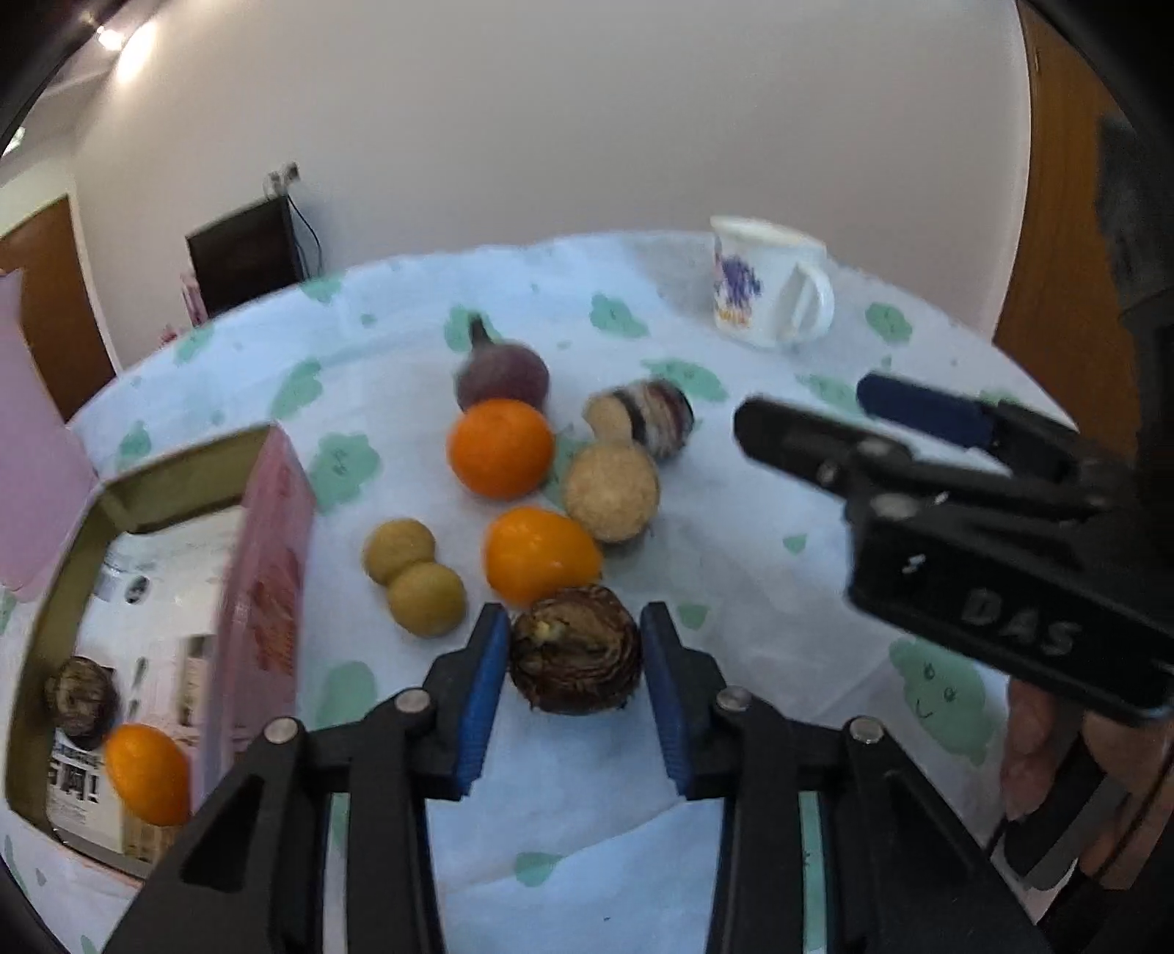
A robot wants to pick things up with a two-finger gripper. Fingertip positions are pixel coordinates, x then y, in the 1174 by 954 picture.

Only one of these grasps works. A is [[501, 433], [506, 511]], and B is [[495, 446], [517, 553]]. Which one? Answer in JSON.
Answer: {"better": "A", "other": "blocked"}

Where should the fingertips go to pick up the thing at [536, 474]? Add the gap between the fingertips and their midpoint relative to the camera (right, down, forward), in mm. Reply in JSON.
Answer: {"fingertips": [[428, 481], [577, 453]], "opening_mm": 70, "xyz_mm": [-33, -16, 203]}

